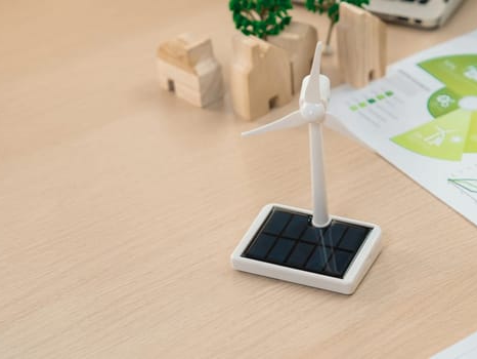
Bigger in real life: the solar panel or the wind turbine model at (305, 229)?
wind turbine model

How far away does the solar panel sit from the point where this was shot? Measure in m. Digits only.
1.43

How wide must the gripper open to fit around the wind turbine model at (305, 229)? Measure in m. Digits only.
0.10

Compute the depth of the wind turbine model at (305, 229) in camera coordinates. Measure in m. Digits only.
1.44

